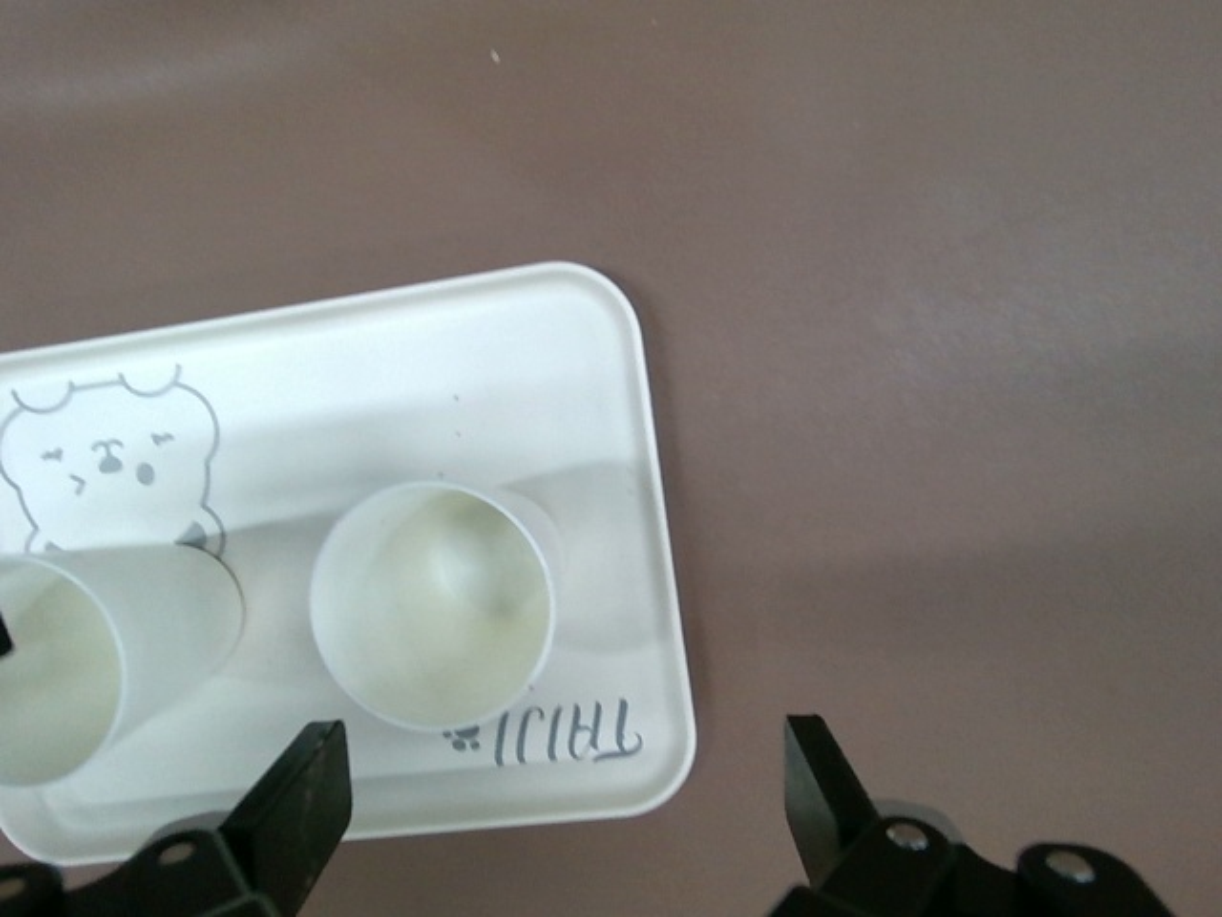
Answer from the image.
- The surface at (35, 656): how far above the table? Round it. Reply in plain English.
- The surface at (35, 656) is 6 cm above the table.
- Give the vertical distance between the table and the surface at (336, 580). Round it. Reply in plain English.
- The surface at (336, 580) is 8 cm above the table.
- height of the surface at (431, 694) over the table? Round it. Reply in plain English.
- Measured up from the table, the surface at (431, 694) is at 7 cm.
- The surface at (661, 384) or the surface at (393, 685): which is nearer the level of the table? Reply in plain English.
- Of the surface at (661, 384) and the surface at (393, 685), the surface at (661, 384) is lower.
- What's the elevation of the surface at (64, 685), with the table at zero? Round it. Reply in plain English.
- The surface at (64, 685) is 6 cm above the table.
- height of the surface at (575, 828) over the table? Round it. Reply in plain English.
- Measured up from the table, the surface at (575, 828) is at 0 cm.
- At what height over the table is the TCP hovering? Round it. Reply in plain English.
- To bring its tips level with the table, the hand must descend 14 cm.
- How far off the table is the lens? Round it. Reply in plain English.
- The camera is 30 cm above the table.
